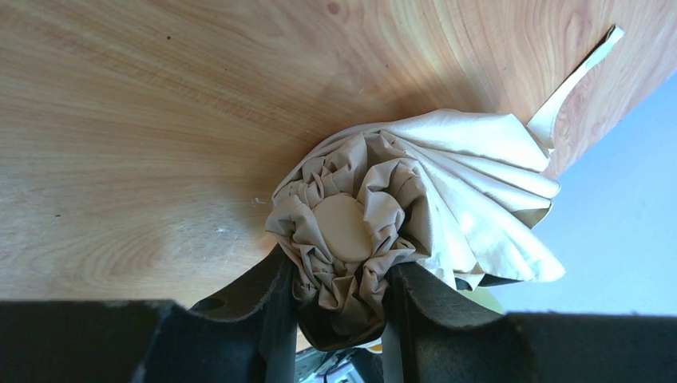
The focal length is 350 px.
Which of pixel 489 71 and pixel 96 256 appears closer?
pixel 96 256

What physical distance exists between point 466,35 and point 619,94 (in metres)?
0.42

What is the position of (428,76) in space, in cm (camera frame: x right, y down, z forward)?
(3.5, -5.0, 14.4)

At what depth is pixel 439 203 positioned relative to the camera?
0.15m

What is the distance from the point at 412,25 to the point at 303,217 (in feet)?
0.24

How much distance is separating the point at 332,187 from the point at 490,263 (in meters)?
0.12

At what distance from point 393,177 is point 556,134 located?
338 mm

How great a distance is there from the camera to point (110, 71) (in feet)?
0.23

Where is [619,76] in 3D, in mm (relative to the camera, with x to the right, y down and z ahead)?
(290, -125, 361)

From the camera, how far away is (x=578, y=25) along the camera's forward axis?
199 mm

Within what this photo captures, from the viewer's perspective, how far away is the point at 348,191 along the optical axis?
0.392 ft

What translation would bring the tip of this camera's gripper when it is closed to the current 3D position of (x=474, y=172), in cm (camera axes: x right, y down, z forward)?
(6.1, -2.8, 0.9)

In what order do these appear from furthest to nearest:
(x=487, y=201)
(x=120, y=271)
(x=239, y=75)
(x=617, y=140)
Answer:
(x=617, y=140), (x=487, y=201), (x=120, y=271), (x=239, y=75)

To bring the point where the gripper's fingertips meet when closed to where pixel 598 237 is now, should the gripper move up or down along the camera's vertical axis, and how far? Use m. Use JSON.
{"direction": "down", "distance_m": 0.066}

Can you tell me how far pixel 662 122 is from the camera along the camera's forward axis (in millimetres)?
639

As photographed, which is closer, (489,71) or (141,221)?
(141,221)

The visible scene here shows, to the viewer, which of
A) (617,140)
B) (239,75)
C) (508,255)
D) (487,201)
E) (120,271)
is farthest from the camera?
(617,140)

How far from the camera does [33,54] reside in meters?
0.06

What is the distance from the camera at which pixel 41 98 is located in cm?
6.8

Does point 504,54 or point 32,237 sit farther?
point 504,54

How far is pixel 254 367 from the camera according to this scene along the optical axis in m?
0.06

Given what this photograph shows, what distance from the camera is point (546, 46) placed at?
193 millimetres

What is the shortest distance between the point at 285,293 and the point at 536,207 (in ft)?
0.49

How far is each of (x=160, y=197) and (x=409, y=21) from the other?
98 millimetres

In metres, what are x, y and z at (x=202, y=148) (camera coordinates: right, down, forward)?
(-0.042, -0.014, 0.101)

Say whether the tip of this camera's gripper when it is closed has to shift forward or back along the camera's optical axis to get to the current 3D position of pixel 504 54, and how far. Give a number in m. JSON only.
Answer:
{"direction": "forward", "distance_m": 0.021}

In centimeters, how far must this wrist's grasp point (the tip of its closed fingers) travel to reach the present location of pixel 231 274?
5.8
